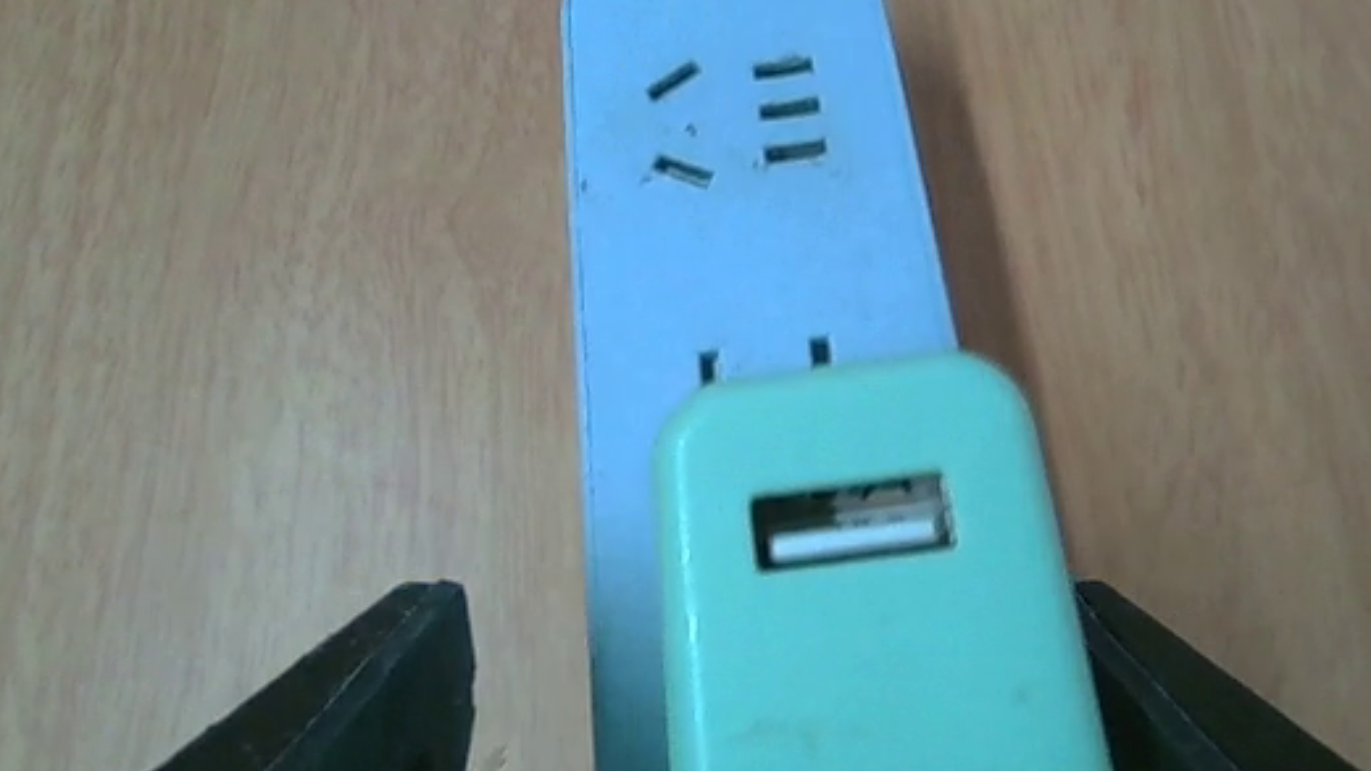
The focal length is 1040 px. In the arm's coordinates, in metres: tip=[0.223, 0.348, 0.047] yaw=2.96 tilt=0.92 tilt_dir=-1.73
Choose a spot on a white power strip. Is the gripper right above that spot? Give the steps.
White power strip: at (748, 201)
Going straight down, the gripper lands at: (751, 638)
Offset right in the image: about 0.000 m
Offset up in the image: about 0.052 m
Image right, in the arm's axes = (cos(yaw), sin(yaw)) = (cos(2.96), sin(2.96)) = (-0.984, 0.181)
Image up, in the arm's axes = (-sin(yaw), cos(yaw)) = (-0.181, -0.984)
Move = offset right * image right + offset up * image up = 0.000 * (-0.984, 0.181) + 0.052 * (-0.181, -0.984) = (-0.009, -0.051) m
Goal = tip + move = (0.223, 0.348) + (-0.009, -0.051) = (0.214, 0.297) m
Distance to move = sqrt((-0.009)^2 + (-0.051)^2) = 0.052 m
Lined up (within 0.02 m)? 0.052 >= 0.02, so no
